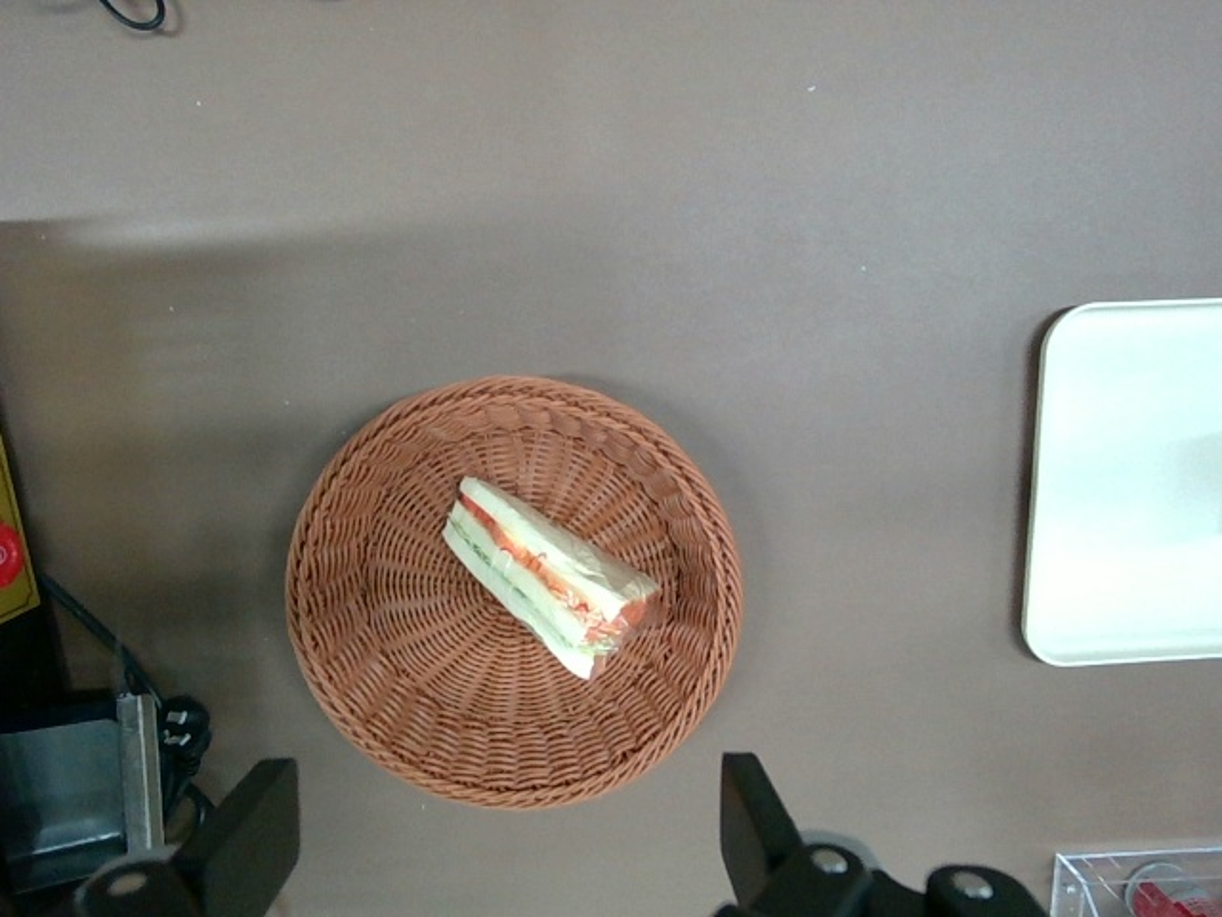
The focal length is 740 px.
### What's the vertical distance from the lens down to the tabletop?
50.6 cm

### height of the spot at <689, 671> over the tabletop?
4.3 cm

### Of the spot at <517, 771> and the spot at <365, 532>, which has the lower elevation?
the spot at <365, 532>

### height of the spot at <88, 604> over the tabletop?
0.0 cm

